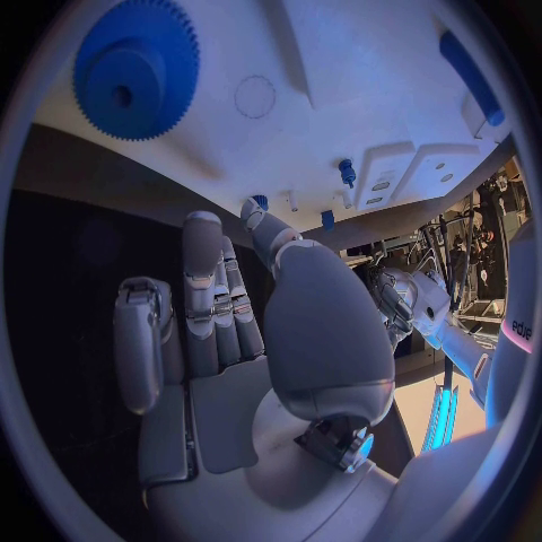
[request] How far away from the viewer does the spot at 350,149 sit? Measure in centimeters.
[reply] 10.4 cm
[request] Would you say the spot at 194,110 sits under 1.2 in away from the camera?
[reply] no
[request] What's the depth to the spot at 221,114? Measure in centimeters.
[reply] 6.8 cm
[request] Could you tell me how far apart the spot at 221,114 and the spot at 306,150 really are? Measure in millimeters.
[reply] 70 mm
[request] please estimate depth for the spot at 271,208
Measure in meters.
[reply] 0.192 m
